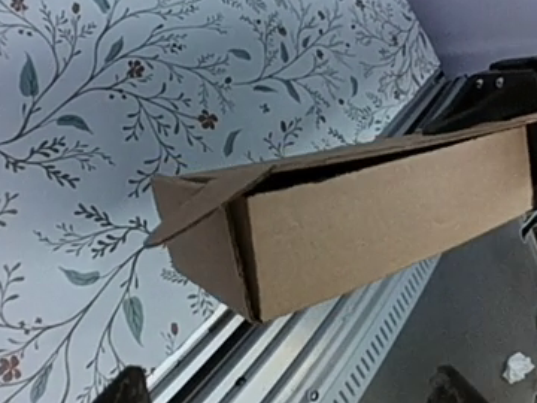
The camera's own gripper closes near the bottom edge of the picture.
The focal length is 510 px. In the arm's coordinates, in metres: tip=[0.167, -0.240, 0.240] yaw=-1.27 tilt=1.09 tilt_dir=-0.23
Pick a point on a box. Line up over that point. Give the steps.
Box: pixel (284, 236)
Where the gripper would land: (5, 345)
Offset right in the image: about 0.048 m
Offset up in the image: about 0.050 m
Image right, in the arm's axes = (cos(yaw), sin(yaw)) = (cos(-1.27), sin(-1.27)) = (0.296, -0.955)
Image up, in the arm's axes = (-sin(yaw), cos(yaw)) = (0.955, 0.296)
Move = offset right * image right + offset up * image up = 0.048 * (0.296, -0.955) + 0.050 * (0.955, 0.296) = (0.062, -0.031) m
Goal = tip + move = (0.167, -0.240) + (0.062, -0.031) = (0.229, -0.271) m
Distance to move = sqrt(0.062^2 + (-0.031)^2) = 0.069 m
Lined up already (within 0.02 m)? 0.069 >= 0.02, so no
